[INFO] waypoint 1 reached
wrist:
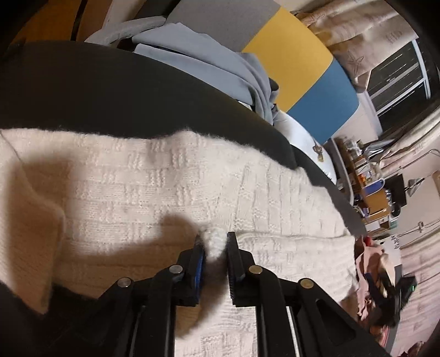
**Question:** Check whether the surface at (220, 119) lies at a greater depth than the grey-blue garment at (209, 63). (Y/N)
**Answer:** N

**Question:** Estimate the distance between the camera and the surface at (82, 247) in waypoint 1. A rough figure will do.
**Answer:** 88 mm

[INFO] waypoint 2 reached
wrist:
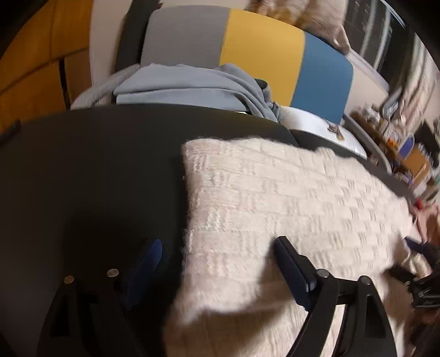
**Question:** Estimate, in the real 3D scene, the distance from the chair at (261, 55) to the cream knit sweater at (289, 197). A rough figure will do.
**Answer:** 757 mm

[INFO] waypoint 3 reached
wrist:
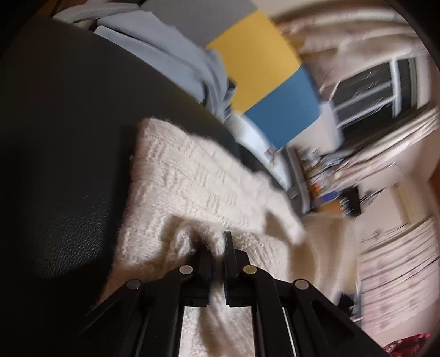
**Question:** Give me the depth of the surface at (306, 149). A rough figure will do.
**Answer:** 1321 mm

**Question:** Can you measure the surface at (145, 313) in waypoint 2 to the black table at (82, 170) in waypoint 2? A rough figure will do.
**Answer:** 164 mm

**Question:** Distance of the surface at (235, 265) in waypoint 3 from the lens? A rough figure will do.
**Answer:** 92 mm

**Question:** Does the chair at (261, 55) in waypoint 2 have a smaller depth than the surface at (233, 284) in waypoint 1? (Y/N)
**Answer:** N

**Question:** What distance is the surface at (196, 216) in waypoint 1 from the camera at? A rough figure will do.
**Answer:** 132 mm

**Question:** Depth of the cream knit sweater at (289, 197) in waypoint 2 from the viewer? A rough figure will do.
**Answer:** 136 mm

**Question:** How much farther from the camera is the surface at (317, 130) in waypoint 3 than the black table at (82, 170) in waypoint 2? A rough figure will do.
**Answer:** 1083 mm

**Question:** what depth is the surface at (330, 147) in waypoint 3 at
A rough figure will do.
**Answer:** 1397 mm

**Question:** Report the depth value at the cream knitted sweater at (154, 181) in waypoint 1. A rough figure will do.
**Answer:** 124 mm

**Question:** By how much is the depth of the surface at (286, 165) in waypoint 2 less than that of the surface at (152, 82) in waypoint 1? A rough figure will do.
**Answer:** 29 mm

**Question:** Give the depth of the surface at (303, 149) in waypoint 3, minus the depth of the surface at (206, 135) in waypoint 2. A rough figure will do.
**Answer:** 1113 mm

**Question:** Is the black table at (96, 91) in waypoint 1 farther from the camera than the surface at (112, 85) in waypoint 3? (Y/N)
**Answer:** N

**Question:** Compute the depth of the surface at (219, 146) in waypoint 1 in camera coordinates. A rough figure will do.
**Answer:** 164 mm

